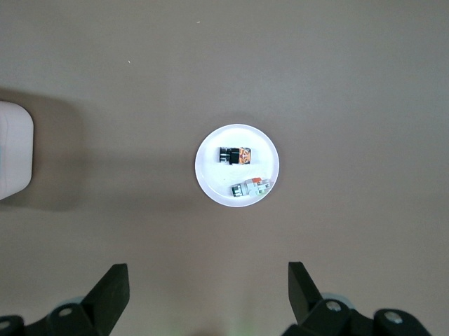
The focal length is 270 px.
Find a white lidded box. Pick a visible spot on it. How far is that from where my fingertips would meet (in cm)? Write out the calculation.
Where the fingertips would meet: pixel (208, 267), depth ~ 16.4 cm
White lidded box: pixel (15, 150), depth ~ 52.5 cm
Ahead = object depth - fingertip depth = 52.5 - 16.4 = 36.1 cm
Right of the fingertips ~ -40.1 cm
Down from the fingertips ~ -9.6 cm
Total distance = sqrt(ahead**2 + right**2 + down**2) = sqrt(36.1**2 + (-40.1)**2 + (-9.6)**2) = 54.8 cm
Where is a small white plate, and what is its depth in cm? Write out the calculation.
Pixel: (212, 179)
Edge pixels: (194, 165), (278, 165)
Span in the image = 278 - 194 = 84 px
Actual span ~ 18.6 cm
Distance from the camera = focal length * actual span / span in the image = 270 * 18.6 / 84 = 59.8 cm
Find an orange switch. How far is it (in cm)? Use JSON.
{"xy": [234, 155], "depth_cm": 59.2}
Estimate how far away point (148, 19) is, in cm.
56.1
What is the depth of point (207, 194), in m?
0.605
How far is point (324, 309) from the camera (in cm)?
10.3
